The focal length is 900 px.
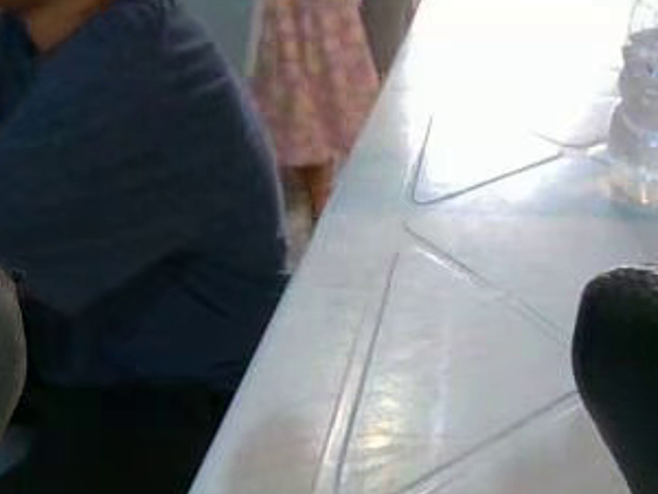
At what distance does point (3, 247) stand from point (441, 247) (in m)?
0.367

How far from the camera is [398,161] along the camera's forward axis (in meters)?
0.387

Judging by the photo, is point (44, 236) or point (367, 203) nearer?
point (367, 203)

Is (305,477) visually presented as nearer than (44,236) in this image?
Yes

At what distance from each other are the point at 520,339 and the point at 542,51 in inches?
12.87

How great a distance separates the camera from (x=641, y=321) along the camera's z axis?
0.303ft

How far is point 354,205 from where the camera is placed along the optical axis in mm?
343

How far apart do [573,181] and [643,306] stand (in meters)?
0.281

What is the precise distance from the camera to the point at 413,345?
0.256 meters

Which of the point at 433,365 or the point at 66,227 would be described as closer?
the point at 433,365

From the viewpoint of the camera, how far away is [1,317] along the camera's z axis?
94mm

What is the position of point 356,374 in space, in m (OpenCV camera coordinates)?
(0.007, 0.034, 0.243)

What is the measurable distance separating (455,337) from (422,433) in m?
0.046

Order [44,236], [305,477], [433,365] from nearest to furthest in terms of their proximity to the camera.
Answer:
[305,477] < [433,365] < [44,236]

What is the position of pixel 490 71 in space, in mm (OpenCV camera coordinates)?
(88, -98, 509)

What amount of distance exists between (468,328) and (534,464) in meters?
0.060

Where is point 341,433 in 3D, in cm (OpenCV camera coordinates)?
(0.3, 4.6, 22.1)

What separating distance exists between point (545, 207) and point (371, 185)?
0.219ft

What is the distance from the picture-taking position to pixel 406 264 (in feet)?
0.985

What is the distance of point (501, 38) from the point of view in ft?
1.885

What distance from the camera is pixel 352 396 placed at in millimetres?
235

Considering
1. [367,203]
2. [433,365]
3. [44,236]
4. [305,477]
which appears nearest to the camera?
[305,477]

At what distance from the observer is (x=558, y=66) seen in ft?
1.689
